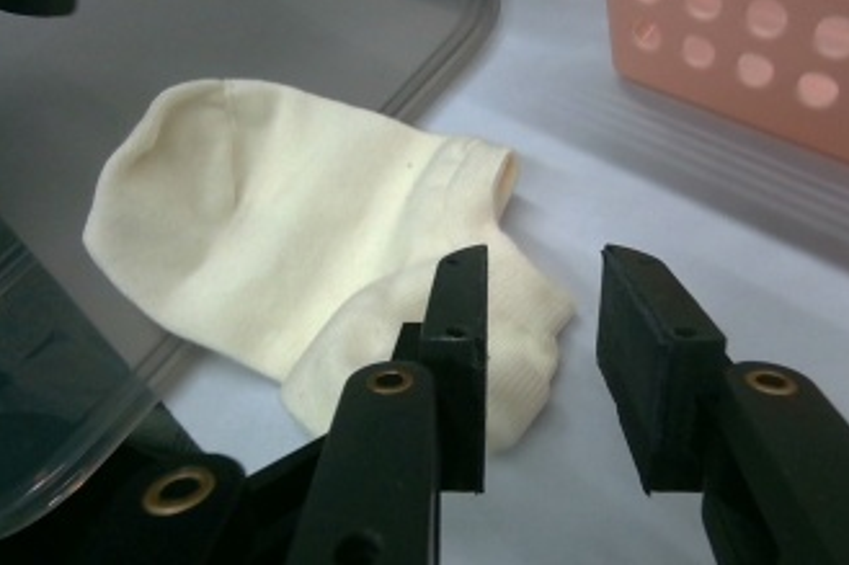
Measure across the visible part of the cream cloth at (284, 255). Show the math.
Actual span ≈ 12.5 cm
Endpoints: (92, 202), (557, 331)
Apparent span = √((557 - 92)² + (331 - 202)²) = 483 px
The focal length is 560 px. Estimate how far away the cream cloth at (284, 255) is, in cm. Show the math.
Distance = focal length × actual span / apparent span = 560 × 12.5 / 483 = 14.5 cm
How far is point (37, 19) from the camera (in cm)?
26.6
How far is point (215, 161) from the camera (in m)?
0.160
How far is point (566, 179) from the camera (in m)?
0.161
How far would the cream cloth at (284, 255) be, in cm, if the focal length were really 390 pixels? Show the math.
Distance = focal length × actual span / apparent span = 390 × 12.5 / 483 = 10.1 cm
